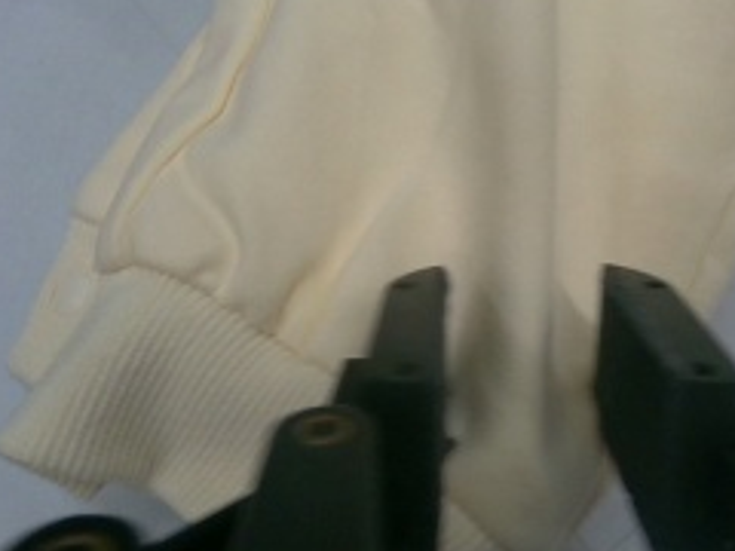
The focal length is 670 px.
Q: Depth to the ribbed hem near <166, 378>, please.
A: 0.116 meters
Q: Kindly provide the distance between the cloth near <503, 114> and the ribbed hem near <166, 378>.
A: 0.072 meters
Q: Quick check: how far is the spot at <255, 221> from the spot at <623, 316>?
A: 0.072 meters
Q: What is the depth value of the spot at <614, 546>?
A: 0.121 meters
